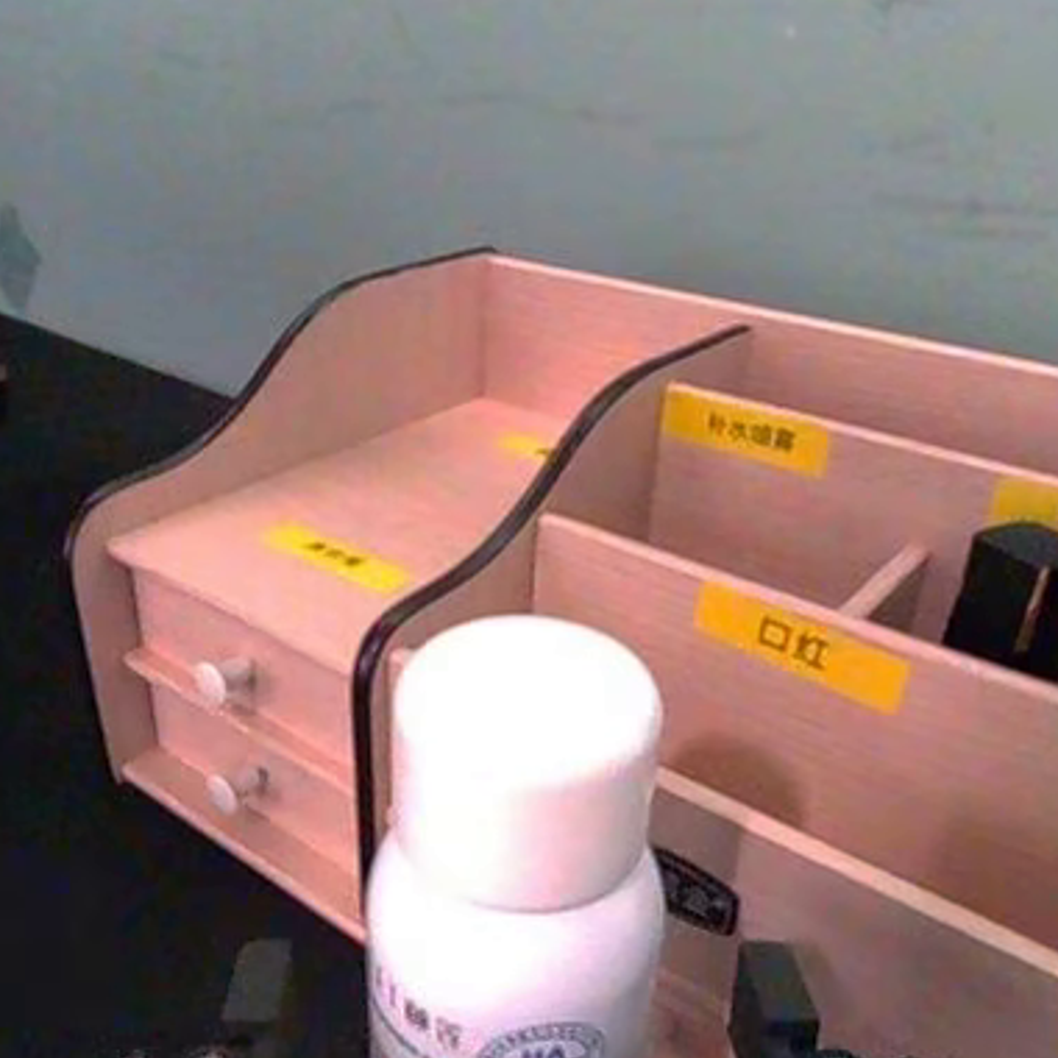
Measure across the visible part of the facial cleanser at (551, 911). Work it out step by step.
True size ~ 4.1 cm
Endpoints: (368, 916), (663, 908)
Apparent size = sqrt((663 - 368)**2 + (916 - 908)**2) = 295 px
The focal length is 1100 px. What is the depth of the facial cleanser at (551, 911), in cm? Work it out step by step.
Depth = focal length * true size / apparent size = 1100 * 4.1 / 295 = 15.3 cm
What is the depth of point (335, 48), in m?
0.519
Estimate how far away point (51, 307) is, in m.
0.778
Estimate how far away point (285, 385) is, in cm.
34.6
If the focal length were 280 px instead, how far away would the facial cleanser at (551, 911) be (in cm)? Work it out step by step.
Depth = focal length * true size / apparent size = 280 * 4.1 / 295 = 3.9 cm
